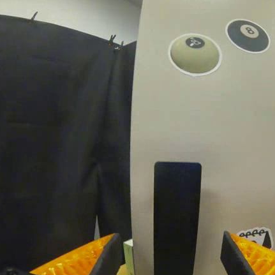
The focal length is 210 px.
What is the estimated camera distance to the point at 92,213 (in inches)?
36.42

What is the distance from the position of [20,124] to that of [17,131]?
0.120ft

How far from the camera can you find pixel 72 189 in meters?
0.90

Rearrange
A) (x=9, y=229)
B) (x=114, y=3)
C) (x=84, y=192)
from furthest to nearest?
1. (x=114, y=3)
2. (x=84, y=192)
3. (x=9, y=229)

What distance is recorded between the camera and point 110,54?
116.4cm

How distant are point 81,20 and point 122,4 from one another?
0.55 m

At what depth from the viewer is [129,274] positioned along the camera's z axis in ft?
1.59

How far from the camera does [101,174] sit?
99.7cm

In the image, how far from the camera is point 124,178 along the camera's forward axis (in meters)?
0.94

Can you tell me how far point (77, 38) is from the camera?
3.421 feet

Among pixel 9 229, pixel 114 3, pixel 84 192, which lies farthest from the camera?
pixel 114 3

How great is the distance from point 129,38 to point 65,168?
4.224ft

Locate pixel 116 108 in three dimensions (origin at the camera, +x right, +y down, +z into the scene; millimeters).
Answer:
(-110, -167, 1052)

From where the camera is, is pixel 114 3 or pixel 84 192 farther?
pixel 114 3

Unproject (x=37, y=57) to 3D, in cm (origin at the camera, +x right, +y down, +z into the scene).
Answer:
(-51.0, -45.6, 88.5)

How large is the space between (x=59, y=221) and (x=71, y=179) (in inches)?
8.91

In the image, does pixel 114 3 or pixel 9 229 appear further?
pixel 114 3

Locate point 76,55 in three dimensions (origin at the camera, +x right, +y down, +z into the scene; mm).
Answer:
(-347, -505, 1023)

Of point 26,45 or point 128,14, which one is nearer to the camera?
point 26,45

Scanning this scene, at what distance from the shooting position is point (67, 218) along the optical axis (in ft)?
2.81

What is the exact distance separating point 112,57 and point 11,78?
60.4 centimetres

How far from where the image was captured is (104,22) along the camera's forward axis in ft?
4.59

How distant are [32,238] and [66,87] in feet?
2.66
